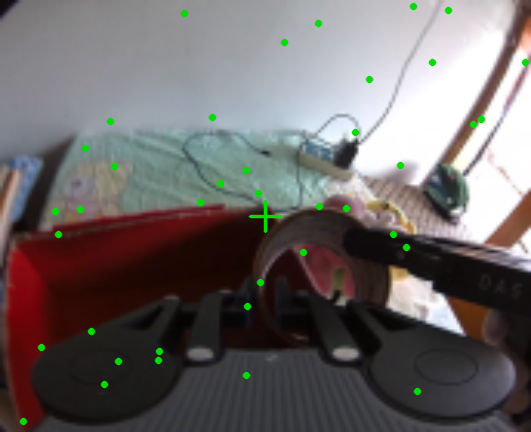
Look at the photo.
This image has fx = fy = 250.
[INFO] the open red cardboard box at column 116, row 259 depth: 22.8 cm
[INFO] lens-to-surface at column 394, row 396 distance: 4.0 cm
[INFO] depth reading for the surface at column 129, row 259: 23.6 cm
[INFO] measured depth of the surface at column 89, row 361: 4.4 cm
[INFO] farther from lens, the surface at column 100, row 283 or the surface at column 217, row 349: The surface at column 100, row 283
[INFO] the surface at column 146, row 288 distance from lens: 27.7 cm
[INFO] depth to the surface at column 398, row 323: 7.5 cm
